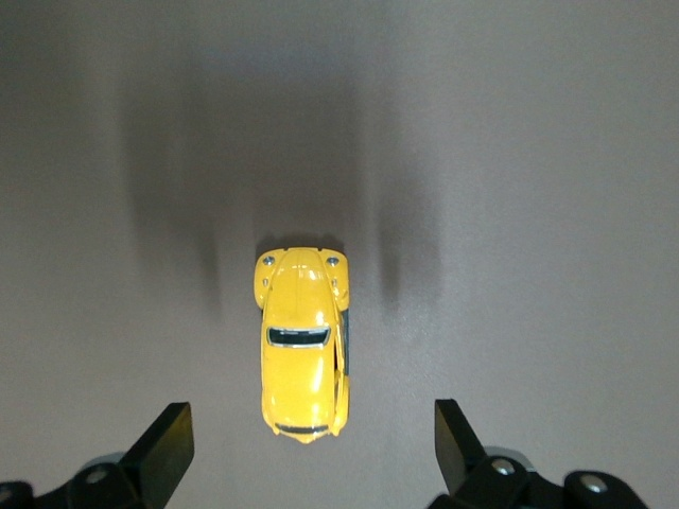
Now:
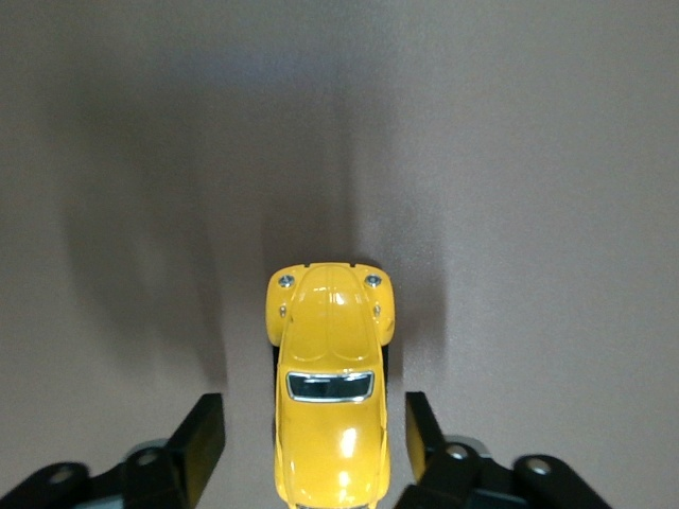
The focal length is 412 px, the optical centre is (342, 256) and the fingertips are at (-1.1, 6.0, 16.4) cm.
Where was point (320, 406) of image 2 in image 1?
[290, 351]
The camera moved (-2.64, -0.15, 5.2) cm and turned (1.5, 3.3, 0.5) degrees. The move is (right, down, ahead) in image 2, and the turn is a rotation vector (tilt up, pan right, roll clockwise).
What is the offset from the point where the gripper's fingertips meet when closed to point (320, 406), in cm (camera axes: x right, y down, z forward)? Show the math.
Same point in image 1: (290, 351)
Lens distortion: small
Corrected for the turn = (290, 351) rotated by (-1.5, -3.3, -0.5) degrees = (266, 364)
Shift in x = 266 − 320 = -54 px
Pixels from centre = 266 − 342 = -76 px
Depth = (focal length × move right − pixels from centre × move ahead) ÷ shift = (412 × (-2.64) − (-76) × 5.2) ÷ (-54) = (-1087.68 − (-395.2)) ÷ (-54) = -692.48 ÷ (-54) = 12.8 cm
Right of the camera = (x − centre x) × depth ÷ focal length = (320 − 342) × 12.8 ÷ 412 = -0.7 cm
Down from the camera = (y − centre y) × depth ÷ focal length = (406 − 256) × 12.8 ÷ 412 = 4.7 cm
From the fingertips = (right, down, depth) − fingertips = (-0.7, 4.7, 12.8) − (-1.1, 6.0, 16.4) = (0.4, -1.3, -3.6) cm
If I closed now, would that point be between the fingertips? maybe
